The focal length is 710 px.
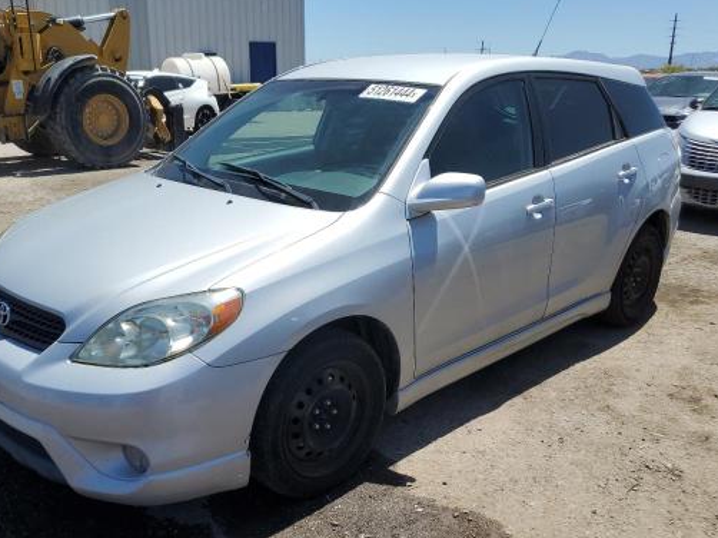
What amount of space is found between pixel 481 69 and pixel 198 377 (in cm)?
210

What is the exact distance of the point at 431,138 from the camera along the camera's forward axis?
3157 mm

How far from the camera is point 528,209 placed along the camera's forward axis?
11.4 ft

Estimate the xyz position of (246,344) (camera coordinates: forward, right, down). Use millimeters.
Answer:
(2381, -379, 253)

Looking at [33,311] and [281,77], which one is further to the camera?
[281,77]

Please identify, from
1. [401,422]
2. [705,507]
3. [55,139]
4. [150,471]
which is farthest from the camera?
[55,139]

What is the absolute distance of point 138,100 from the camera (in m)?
11.2

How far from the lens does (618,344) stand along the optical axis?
14.9 ft

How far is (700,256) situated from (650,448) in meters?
3.84

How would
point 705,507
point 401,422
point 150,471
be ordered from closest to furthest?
1. point 150,471
2. point 705,507
3. point 401,422

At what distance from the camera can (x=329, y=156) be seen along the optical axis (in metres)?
3.35

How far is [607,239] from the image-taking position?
411cm

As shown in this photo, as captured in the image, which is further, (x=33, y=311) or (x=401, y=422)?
(x=401, y=422)

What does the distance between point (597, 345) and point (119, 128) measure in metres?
8.89

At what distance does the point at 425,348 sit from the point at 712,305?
3.19 m

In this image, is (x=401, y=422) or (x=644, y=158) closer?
(x=401, y=422)

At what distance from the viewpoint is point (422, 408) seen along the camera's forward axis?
363cm

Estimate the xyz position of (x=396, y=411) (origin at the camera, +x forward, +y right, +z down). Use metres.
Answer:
(3.09, 0.16, 0.62)

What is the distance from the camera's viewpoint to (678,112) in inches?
413

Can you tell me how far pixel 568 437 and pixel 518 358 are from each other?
909 millimetres

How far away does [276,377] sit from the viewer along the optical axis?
2527mm

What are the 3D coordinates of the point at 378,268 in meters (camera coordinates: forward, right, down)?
(2.79, 0.07, 0.00)

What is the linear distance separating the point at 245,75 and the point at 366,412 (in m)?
24.7
